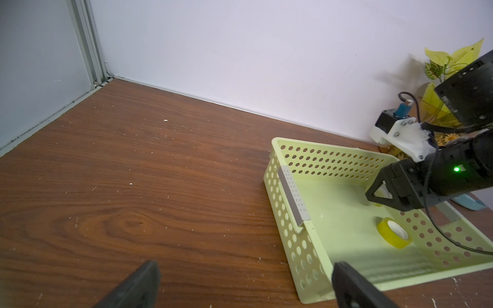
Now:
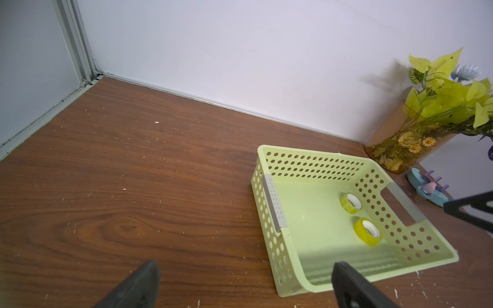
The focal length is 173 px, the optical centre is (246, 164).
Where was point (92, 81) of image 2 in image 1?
[102, 83]
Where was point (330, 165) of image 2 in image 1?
[348, 162]
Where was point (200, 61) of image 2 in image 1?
[209, 61]
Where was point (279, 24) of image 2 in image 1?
[288, 21]
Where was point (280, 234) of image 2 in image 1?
[302, 229]
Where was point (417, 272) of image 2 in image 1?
[455, 280]
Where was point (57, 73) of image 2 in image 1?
[68, 73]
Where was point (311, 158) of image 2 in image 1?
[328, 153]
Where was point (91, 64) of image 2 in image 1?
[102, 67]
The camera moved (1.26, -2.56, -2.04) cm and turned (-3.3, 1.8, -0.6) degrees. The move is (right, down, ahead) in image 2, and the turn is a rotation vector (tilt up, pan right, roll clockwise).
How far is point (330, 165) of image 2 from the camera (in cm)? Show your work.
Match in image 1: (348, 162)
Lens distortion: small
Without the rotation = (348, 162) rotated by (3.3, -1.8, 0.6) degrees = (341, 153)
Parallax in y = 153 - 165 = -12 px
Pixels from centre = 153 - 164 = -11 px
Depth = (focal length * move down - pixels from centre * move ahead) / parallax = (173 * (-2.56) - (-11) * (-2.04)) / (-12) = (-442.88 - 22.44) / (-12) = -465.32 / (-12) = 38.8 cm
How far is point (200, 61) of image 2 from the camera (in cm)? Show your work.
Match in image 1: (209, 61)
Lens distortion: small, but non-square pixels can throw off triangulation
Depth by eye ≈ 47.3 cm
